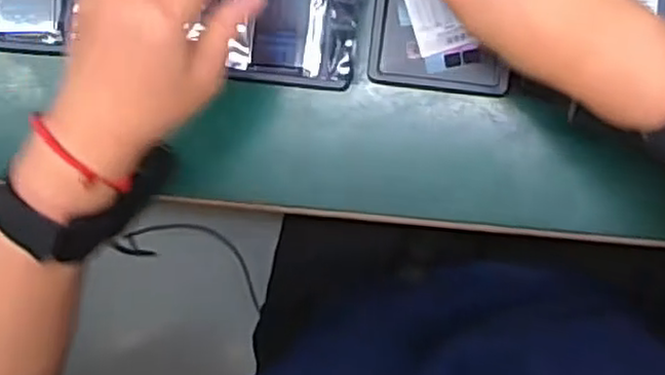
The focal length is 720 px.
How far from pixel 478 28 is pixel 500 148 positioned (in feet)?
0.414

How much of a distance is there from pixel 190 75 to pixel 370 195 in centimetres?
18.6

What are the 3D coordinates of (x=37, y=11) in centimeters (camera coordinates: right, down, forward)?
(-21.2, -12.6, 50.6)

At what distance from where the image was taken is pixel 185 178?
0.535 meters

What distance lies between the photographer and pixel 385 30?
479mm

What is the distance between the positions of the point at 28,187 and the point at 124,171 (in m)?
0.050

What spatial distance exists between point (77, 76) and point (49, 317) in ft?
0.451

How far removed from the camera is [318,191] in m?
0.529

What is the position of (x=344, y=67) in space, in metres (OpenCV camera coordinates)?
(0.008, -0.081, 0.478)

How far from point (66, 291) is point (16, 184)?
68mm

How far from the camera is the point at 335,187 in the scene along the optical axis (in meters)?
0.524

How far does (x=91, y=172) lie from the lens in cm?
37.6

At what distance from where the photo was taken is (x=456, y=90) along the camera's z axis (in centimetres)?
48.0

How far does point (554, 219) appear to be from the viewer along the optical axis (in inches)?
18.92

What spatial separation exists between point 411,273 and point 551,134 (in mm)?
155

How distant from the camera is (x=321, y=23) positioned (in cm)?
48.0

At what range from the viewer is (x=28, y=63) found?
517mm

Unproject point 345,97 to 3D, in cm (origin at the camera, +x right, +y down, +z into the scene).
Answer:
(0.9, -6.3, 49.4)
